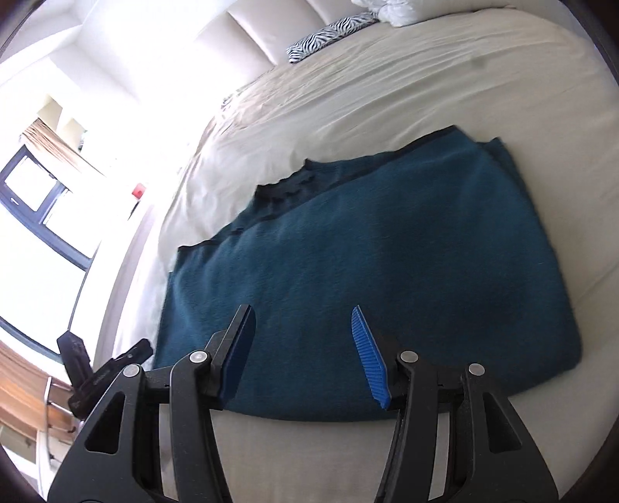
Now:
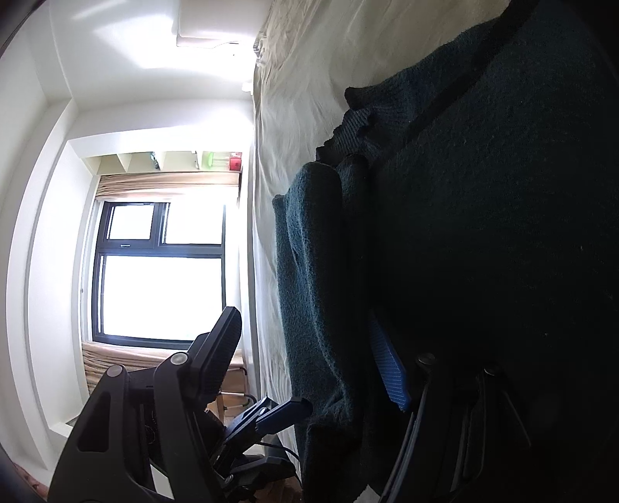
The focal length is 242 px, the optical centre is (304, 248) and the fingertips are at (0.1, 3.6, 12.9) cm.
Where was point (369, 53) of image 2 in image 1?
[326, 147]
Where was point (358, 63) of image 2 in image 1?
[316, 149]
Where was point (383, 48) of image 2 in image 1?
[335, 148]
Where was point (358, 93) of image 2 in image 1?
[311, 163]
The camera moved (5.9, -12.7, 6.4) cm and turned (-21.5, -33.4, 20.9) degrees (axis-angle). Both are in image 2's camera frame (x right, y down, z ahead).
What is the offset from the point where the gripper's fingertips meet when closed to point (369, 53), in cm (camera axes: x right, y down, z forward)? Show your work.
Same point in image 1: (326, 147)
Lens distortion: too large to triangulate
Estimated depth ~ 12.7 cm
Right of the camera ~ 4.7 cm
Down from the camera ~ -14.2 cm
From the fingertips = (right, down, depth) - fingertips = (4.7, -14.2, 12.7) - (0.1, 3.6, 12.9) = (4.6, -17.8, -0.2) cm
Between the fingers? no
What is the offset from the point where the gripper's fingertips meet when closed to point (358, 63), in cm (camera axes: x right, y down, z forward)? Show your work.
Same point in image 1: (316, 149)
Lens distortion: too large to triangulate
Estimated depth ~ 14.2 cm
Right of the camera ~ 4.2 cm
Down from the camera ~ -14.3 cm
From the fingertips = (right, down, depth) - fingertips = (4.2, -14.3, 14.2) - (0.1, 3.6, 12.9) = (4.1, -17.9, 1.3) cm
Between the fingers? no
